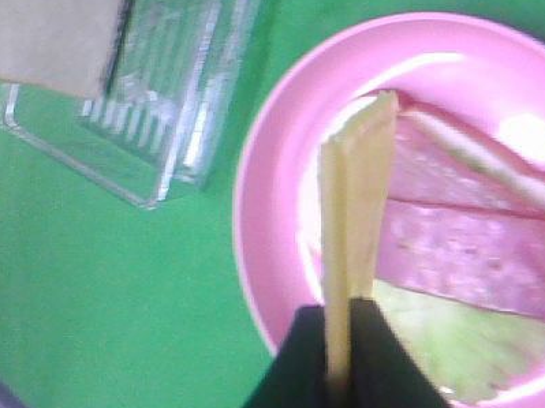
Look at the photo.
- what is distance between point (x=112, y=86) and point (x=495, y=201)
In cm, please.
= 26.2
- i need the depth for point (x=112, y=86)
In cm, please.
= 44.1
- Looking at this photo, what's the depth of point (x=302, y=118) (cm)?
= 35.0
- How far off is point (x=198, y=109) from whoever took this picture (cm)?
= 40.5
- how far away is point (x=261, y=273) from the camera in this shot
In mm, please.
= 357
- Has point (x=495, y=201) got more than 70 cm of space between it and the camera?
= No
